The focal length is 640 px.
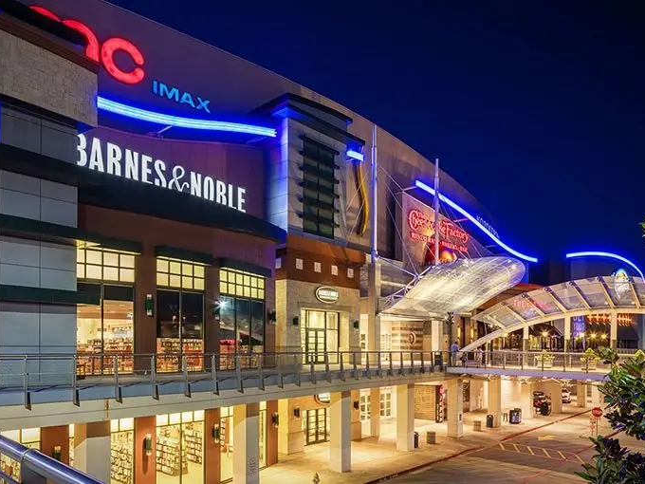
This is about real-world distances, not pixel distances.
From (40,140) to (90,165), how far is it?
4459 millimetres

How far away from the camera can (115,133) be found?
27.4m

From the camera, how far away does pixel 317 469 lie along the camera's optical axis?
1164 inches

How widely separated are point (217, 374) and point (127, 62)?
16.8 metres

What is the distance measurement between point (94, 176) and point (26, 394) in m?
7.71

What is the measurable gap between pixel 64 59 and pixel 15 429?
11.5 metres

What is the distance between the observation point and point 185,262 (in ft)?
87.7

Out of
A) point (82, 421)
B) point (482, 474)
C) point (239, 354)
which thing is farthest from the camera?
point (482, 474)

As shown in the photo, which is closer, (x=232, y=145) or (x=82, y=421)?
(x=82, y=421)

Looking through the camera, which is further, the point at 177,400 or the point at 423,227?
the point at 423,227

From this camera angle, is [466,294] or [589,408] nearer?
[466,294]

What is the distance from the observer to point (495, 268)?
41.2 m

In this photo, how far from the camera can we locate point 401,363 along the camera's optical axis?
34.4 metres

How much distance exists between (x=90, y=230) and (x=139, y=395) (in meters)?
7.19

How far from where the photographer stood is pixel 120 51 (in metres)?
30.4

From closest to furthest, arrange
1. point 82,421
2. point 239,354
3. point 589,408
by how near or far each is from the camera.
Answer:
1. point 82,421
2. point 239,354
3. point 589,408

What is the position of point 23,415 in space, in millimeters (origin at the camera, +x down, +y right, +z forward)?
(4272, -7385, 15629)

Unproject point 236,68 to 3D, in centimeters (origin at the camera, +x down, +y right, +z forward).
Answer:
(-987, -490, 3626)

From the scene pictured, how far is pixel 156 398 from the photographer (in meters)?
19.0

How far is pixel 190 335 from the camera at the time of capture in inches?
1056

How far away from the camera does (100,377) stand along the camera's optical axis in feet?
63.2

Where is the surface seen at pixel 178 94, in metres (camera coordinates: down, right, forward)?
(-7.76, -7.56, 33.42)

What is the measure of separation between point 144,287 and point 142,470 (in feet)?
22.1
